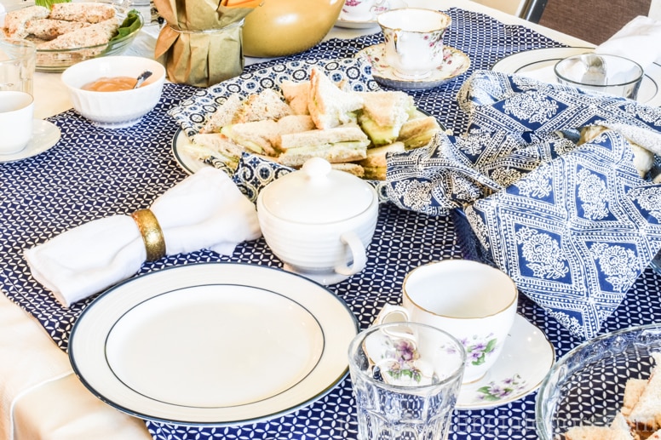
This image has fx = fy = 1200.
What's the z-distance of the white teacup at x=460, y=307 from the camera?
approx. 90.3cm
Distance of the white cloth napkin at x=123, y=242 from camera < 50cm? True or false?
false
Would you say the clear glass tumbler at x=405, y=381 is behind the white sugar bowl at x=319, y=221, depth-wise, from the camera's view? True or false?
false
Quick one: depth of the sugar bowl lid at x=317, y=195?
approx. 99.3cm
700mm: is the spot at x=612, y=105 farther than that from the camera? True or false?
true
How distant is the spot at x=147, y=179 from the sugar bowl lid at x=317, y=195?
approx. 25.7cm
